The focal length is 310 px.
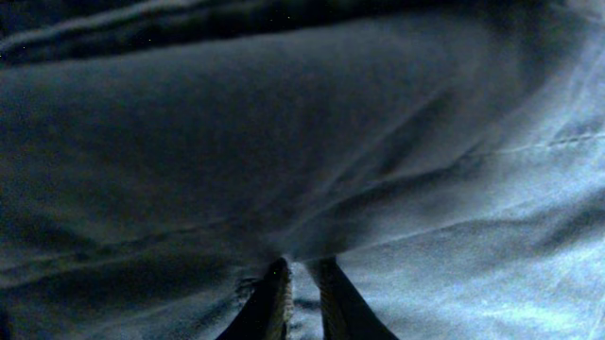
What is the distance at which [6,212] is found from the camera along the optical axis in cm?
8.1

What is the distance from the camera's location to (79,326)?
9.5cm

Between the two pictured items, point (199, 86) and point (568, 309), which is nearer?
point (199, 86)

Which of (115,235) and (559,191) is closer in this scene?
(115,235)

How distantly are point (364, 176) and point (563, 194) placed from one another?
0.290 ft

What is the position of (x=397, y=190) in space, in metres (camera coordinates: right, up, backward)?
(0.032, -0.007, -0.106)

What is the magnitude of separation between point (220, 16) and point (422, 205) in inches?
3.42

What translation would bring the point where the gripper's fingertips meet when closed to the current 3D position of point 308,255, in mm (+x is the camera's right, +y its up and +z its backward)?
(2, 5, -9)

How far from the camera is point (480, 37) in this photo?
0.308 feet

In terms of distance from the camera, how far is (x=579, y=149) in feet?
0.382

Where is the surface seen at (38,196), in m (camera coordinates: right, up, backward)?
(-0.071, -0.007, -0.081)

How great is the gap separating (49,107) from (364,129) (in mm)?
84

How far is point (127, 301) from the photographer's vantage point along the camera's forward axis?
96 millimetres

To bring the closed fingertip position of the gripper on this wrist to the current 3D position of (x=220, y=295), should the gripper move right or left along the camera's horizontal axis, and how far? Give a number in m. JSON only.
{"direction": "left", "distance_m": 0.027}

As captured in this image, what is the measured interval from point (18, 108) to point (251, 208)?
6.3 centimetres

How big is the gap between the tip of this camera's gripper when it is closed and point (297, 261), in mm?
10

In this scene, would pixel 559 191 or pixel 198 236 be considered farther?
pixel 559 191

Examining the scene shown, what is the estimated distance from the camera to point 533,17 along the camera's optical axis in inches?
3.77

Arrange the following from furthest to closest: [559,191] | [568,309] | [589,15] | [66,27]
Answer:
1. [568,309]
2. [559,191]
3. [589,15]
4. [66,27]

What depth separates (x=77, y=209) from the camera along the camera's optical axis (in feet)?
0.280

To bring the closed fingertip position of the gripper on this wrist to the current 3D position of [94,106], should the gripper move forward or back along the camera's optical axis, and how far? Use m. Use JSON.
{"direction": "back", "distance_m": 0.018}

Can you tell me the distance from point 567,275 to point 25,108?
0.210 m

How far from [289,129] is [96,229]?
0.208 feet

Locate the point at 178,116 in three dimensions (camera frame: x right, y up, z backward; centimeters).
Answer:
(-3.4, 1.4, -8.1)

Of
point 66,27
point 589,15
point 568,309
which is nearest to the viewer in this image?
point 66,27

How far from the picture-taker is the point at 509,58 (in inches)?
3.87

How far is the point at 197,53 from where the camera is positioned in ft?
0.258
